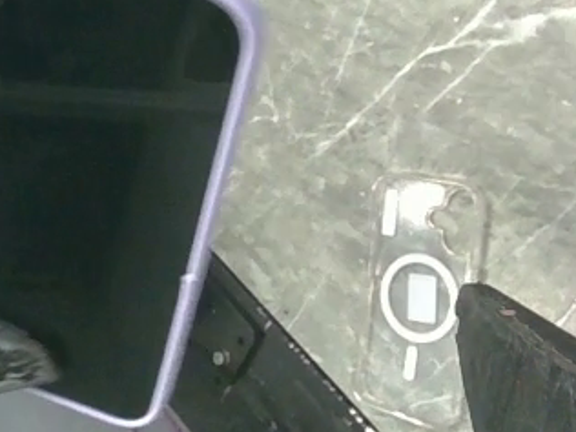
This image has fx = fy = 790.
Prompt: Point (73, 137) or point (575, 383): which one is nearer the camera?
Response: Point (575, 383) is closest.

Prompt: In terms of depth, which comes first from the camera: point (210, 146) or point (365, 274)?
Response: That's point (210, 146).

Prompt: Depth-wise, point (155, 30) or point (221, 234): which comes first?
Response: Closer: point (155, 30)

